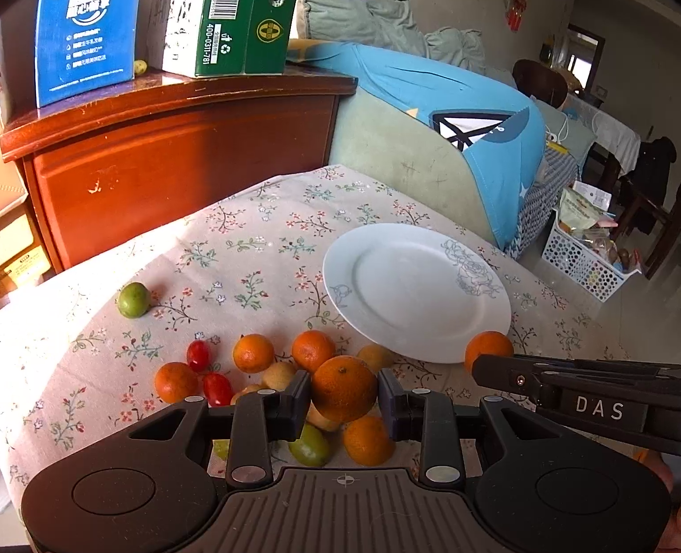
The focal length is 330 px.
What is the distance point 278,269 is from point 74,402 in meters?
0.23

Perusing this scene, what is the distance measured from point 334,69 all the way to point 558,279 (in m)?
1.14

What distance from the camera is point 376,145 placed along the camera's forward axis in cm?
49.8

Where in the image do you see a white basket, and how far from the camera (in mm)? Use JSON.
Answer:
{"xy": [581, 261], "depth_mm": 1027}

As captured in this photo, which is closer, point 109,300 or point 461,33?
point 109,300

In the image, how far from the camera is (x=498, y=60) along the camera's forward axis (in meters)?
1.49

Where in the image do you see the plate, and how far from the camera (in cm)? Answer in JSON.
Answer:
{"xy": [416, 293], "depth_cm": 33.6}

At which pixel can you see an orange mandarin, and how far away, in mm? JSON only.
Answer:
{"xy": [343, 388], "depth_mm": 133}

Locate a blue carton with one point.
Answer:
[83, 44]

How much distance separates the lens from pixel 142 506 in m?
0.04

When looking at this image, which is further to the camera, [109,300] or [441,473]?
[109,300]

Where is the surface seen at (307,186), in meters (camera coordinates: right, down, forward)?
(-0.048, -0.132, 0.476)

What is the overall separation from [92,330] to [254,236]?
8.25 inches

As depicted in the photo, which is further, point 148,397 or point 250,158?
point 250,158

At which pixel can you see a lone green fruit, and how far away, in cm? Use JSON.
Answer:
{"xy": [134, 300], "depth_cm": 24.3}

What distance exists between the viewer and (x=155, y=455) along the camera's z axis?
59 mm

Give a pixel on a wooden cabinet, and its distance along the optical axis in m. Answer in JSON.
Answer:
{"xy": [182, 159], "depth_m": 0.346}

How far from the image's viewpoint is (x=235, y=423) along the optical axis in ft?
0.26

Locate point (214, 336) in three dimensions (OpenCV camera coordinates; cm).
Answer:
(-10.5, 4.9, 26.0)

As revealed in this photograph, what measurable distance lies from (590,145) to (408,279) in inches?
70.12

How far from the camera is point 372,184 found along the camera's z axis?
501mm

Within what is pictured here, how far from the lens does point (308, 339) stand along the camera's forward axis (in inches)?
9.61

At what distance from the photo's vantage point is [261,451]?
68 millimetres
